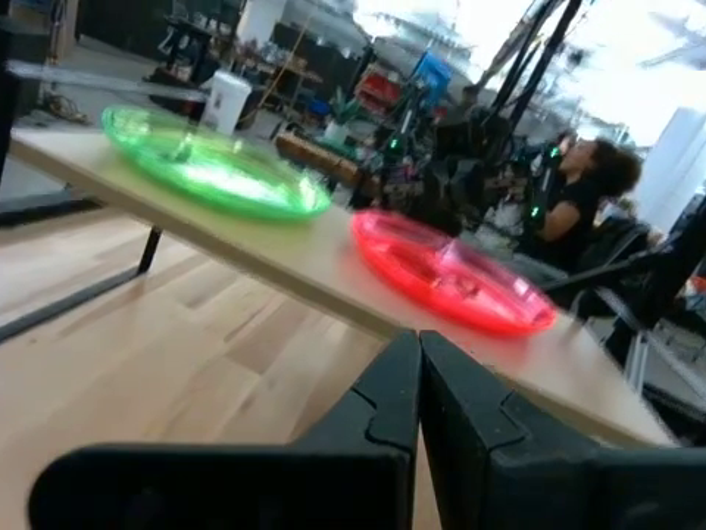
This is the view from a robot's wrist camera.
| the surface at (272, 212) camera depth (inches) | 12 |
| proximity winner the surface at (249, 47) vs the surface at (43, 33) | surface at (43, 33) |
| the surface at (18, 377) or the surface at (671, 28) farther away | surface at (671, 28) |
